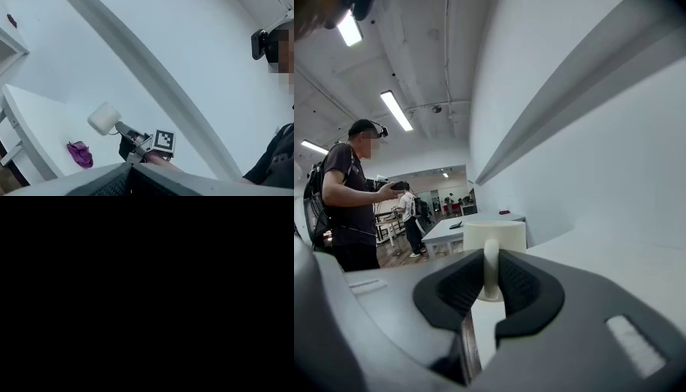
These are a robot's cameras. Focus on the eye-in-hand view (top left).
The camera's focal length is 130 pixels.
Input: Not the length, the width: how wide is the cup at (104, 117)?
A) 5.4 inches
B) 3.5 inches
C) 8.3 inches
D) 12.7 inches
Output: B
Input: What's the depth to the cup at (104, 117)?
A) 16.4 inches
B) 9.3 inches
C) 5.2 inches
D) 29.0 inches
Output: A
